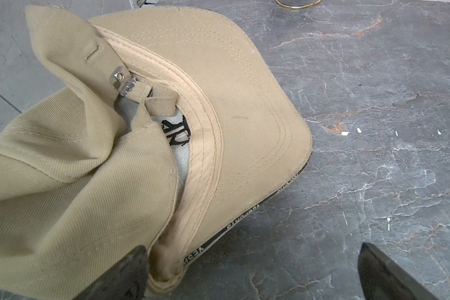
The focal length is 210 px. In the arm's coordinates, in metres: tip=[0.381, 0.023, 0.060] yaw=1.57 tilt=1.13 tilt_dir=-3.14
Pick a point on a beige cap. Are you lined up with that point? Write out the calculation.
Beige cap: at (116, 156)
Spot straight below the gripper: (253, 277)
Gap right in the picture ≈ -0.089 m
Gap up in the picture ≈ 0.061 m
Picture right, in the arm's axes = (cos(yaw), sin(yaw)) = (cos(1.57), sin(1.57)) = (0.001, 1.000)
Picture up, in the arm's axes = (-sin(yaw), cos(yaw)) = (-1.000, 0.001)
Move = gap right × picture right + gap up × picture up = -0.089 × (0.001, 1.000) + 0.061 × (-1.000, 0.001) = (-0.061, -0.089) m
Goal = tip + move = (0.381, 0.023) + (-0.061, -0.089) = (0.320, -0.066) m
Length of the move = √((-0.061)² + (-0.089)²) = 0.108 m
Lined up (within 0.02 m)? 0.108 ≥ 0.02, so no
